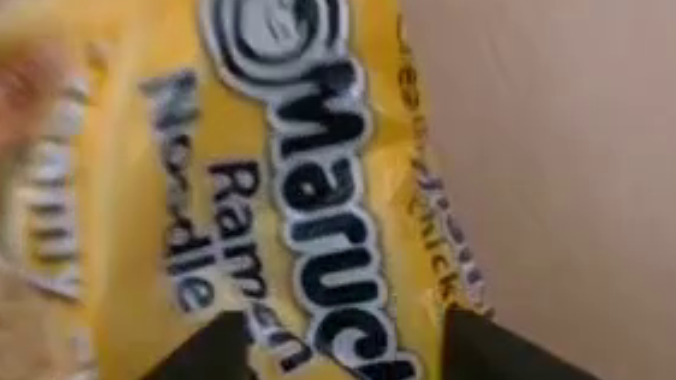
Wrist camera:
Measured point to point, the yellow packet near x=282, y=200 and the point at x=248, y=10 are 2.9 centimetres apart.
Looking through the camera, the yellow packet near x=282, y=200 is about 12.0 centimetres away.
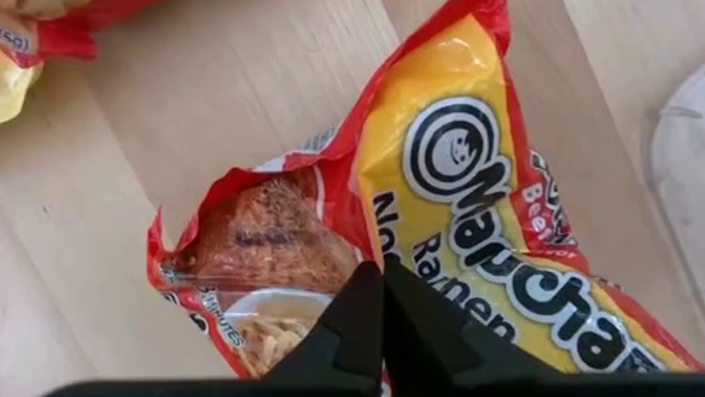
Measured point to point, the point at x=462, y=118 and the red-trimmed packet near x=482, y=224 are 2.9 centimetres apart.
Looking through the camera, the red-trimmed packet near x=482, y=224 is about 11.8 centimetres away.
